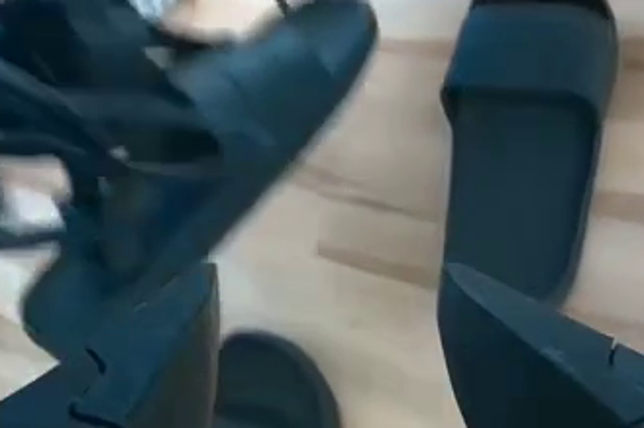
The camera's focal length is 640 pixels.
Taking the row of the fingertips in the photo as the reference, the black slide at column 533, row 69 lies above it.
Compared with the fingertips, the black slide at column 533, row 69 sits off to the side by 134 millimetres to the right.
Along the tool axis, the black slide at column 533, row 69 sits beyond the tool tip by 273 millimetres.
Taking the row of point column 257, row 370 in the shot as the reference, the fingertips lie above it.
